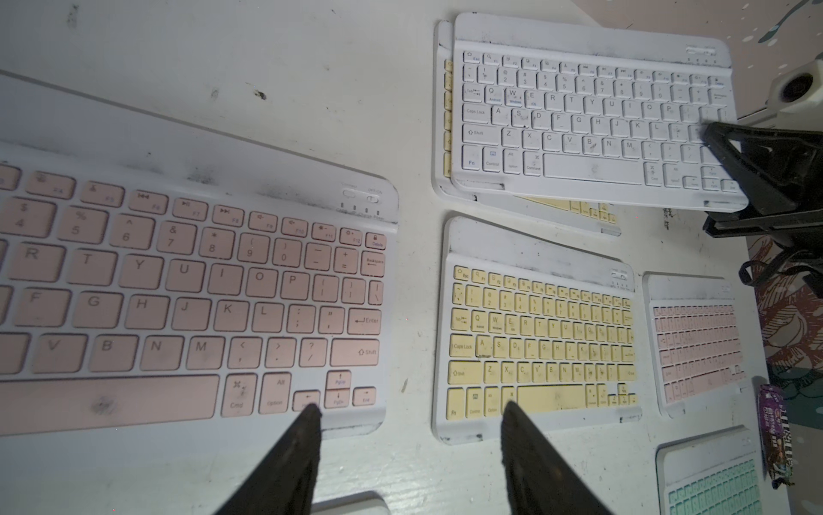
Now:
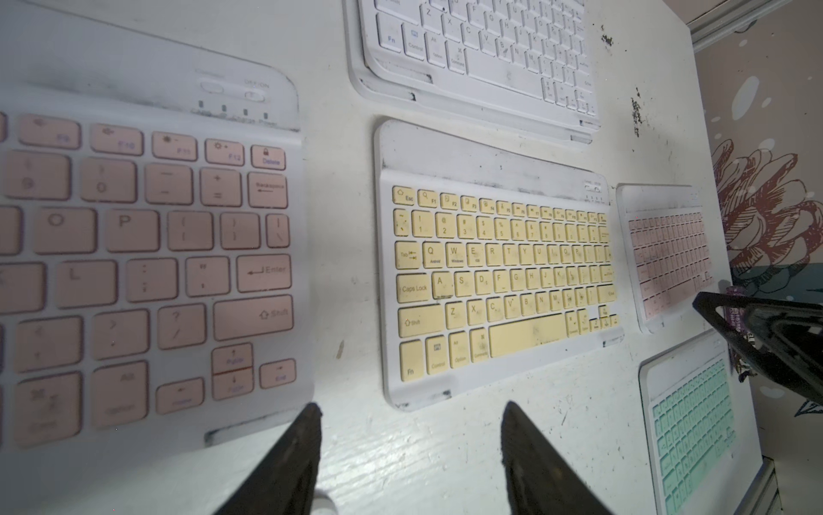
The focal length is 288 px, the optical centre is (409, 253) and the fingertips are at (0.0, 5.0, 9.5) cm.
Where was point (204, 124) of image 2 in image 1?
[342, 218]
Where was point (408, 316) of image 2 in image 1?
[456, 367]
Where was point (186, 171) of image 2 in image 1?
[328, 248]
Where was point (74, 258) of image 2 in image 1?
[263, 300]
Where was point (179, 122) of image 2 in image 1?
[328, 216]
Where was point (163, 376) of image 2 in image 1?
[299, 385]
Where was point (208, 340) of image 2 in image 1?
[326, 364]
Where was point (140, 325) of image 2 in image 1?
[291, 348]
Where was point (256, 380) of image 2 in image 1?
[350, 399]
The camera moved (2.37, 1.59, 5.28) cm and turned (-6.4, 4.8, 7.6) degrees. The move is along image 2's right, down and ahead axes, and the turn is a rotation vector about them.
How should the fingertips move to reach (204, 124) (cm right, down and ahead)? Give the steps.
In image 1: (342, 218)
Lens distortion: small
Corrected for the turn = (342, 218) rotated by (6.4, -4.8, -7.6) degrees = (308, 195)
Shift in x = 308 − 204 = 104 px
Pixels from centre = 308 − 409 = -101 px
Depth = (focal length × move right − pixels from centre × move ahead) ÷ shift = (288 × 2.37 − (-101) × 5.28) ÷ 104 = (682.56 − (-533.28)) ÷ 104 = 1215.84 ÷ 104 = 11.7 cm
Right of the camera ≈ -8.3 cm
Down from the camera ≈ -4.9 cm
From the fingertips = (right, down, depth) − fingertips = (-8.3, -4.9, 11.7) − (0.0, 5.0, 9.5) = (-8.3, -9.9, 2.2) cm
Between the fingers? no
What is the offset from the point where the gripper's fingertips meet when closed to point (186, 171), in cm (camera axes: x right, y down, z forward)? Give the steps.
In image 1: (328, 248)
Lens distortion: small
Corrected for the turn = (328, 248) rotated by (6.4, -4.8, -7.6) degrees = (299, 228)
Shift in x = 299 − 186 = 113 px
Pixels from centre = 299 − 409 = -110 px
Depth = (focal length × move right − pixels from centre × move ahead) ÷ shift = (288 × 2.37 − (-110) × 5.28) ÷ 113 = (682.56 − (-580.8)) ÷ 113 = 1263.36 ÷ 113 = 11.2 cm
Right of the camera ≈ -8.7 cm
Down from the camera ≈ -3.0 cm
From the fingertips = (right, down, depth) − fingertips = (-8.7, -3.0, 11.2) − (0.0, 5.0, 9.5) = (-8.7, -8.0, 1.7) cm
Between the fingers? no
